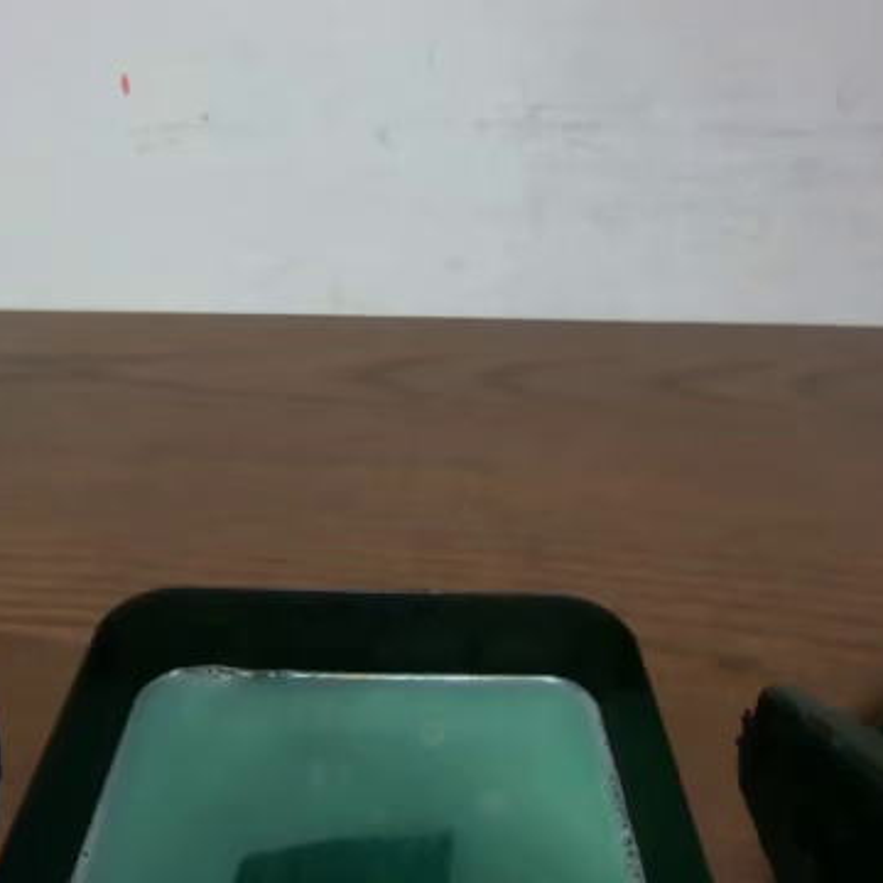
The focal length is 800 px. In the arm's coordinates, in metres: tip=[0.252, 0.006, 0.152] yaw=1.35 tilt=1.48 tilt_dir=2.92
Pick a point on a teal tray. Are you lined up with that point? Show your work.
Teal tray: at (361, 737)
Where the gripper would land if it went straight down: below the image
Gap right in the image ≈ -0.001 m
Gap up in the image ≈ 0.122 m
Image right, in the arm's axes = (cos(yaw), sin(yaw)) = (cos(1.35), sin(1.35)) = (0.219, 0.976)
Image up, in the arm's axes = (-sin(yaw), cos(yaw)) = (-0.976, 0.219)
Move = gap right · image right + gap up · image up = -0.001 · (0.219, 0.976) + 0.122 · (-0.976, 0.219) = (-0.119, 0.026) m
New position = tip + move = (0.252, 0.006) + (-0.119, 0.026) = (0.133, 0.032) m
Distance to move = √((-0.119)² + 0.026²) = 0.122 m
Lined up (within 0.02 m)? 0.122 ≥ 0.02, so no
